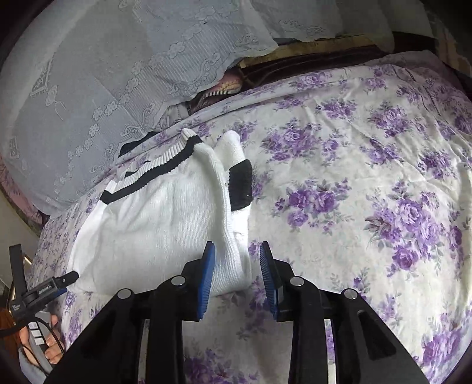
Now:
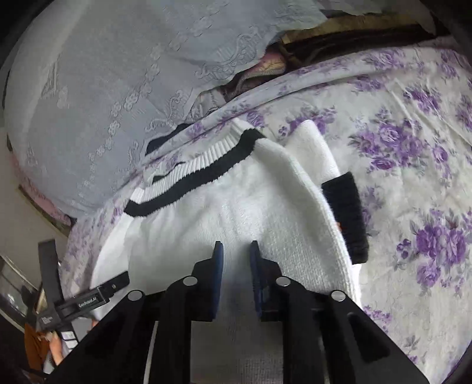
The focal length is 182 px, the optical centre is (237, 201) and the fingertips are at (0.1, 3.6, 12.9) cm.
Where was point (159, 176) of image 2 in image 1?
[130, 172]
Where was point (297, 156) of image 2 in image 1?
[219, 155]
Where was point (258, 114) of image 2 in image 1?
[206, 127]
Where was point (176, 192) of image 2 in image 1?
[141, 182]
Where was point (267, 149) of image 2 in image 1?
[202, 150]
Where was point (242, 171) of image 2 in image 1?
[185, 166]
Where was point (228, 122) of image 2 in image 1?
[181, 131]
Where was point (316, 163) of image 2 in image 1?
[230, 158]
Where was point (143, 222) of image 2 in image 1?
[115, 206]
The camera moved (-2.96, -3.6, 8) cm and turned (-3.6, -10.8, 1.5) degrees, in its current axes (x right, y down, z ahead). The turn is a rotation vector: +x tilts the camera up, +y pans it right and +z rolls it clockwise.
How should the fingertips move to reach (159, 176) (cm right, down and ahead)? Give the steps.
Match in image 1: (130, 172)
Lens distortion: too large to triangulate
Depth: about 28.6 cm
Right of the camera: about -13.1 cm
Down from the camera: about -4.1 cm
From the fingertips = (right, down, depth) - fingertips = (-13.1, -4.1, 28.6) - (0.1, 3.6, 12.9) = (-13.2, -7.7, 15.7) cm
Between the fingers? no
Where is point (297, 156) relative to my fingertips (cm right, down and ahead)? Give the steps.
Match in image 1: (219, 155)
Lens distortion: too large to triangulate
Depth: about 13.8 cm
Right of the camera: about 4.8 cm
Down from the camera: about -3.6 cm
From the fingertips = (right, down, depth) - fingertips = (4.8, -3.6, 13.8) - (0.1, 3.6, 12.9) = (4.7, -7.2, 0.9) cm
Between the fingers? no
